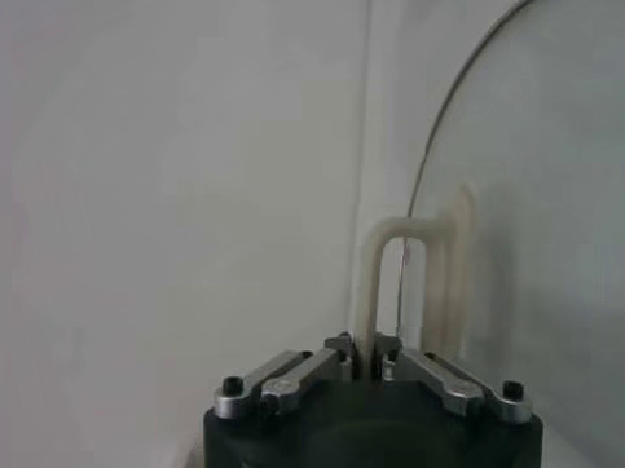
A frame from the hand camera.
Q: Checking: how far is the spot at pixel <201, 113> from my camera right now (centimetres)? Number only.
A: 54.5
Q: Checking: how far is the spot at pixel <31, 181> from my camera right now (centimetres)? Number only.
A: 54.9
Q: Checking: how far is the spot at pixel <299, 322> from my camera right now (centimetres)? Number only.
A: 56.2
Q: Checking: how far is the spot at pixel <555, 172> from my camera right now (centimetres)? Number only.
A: 17.8
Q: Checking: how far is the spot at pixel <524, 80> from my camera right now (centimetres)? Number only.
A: 20.4
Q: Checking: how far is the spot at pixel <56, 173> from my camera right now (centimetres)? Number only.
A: 54.9
